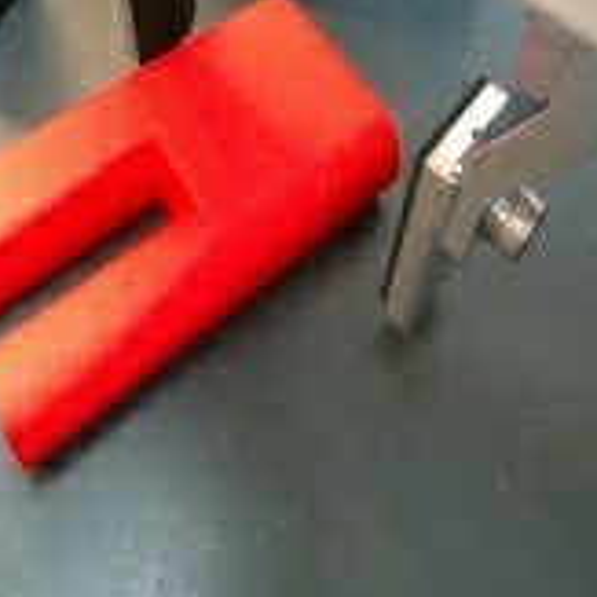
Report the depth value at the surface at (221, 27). 14.6 centimeters
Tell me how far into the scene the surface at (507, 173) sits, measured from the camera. 10.3 centimeters
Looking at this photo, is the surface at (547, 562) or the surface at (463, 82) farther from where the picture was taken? the surface at (463, 82)
